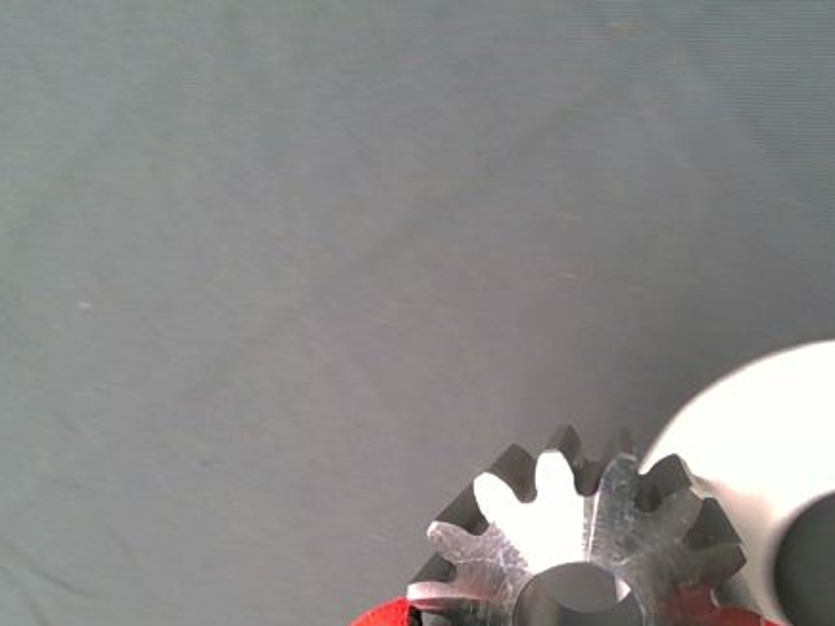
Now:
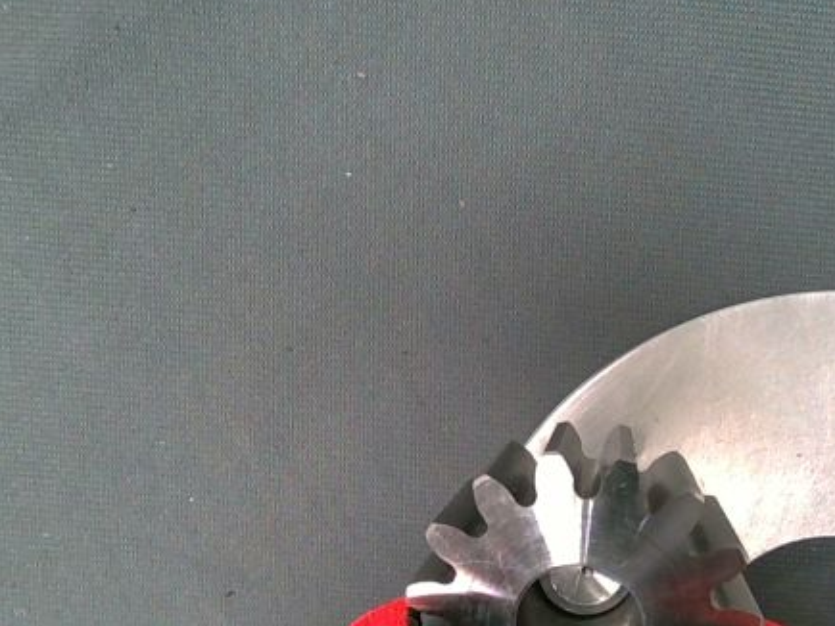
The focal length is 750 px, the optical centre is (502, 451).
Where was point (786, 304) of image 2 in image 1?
[816, 347]
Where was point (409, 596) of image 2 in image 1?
on the gripper
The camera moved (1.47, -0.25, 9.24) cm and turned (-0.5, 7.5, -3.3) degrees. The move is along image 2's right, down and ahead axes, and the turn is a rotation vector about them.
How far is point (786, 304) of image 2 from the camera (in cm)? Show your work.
In image 1: (816, 347)
Lens distortion: small
Corrected for the turn = (816, 347) rotated by (0.5, -7.5, 3.3) degrees = (712, 360)
Disparity in x = 712 - 786 = -74 px
Pixels from centre = 712 - 502 = 210 px
Depth = (focal length * move right - pixels from centre * move ahead) / disparity = (750 * 1.47 - 210 * 9.24) / (-74) = (1102.5 - 1940.4) / (-74) = -837.9 / (-74) = 11.3 cm
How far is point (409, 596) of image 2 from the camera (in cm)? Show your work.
In image 1: it moves with the camera, so can't triangulate
Depth ~ 8.8 cm
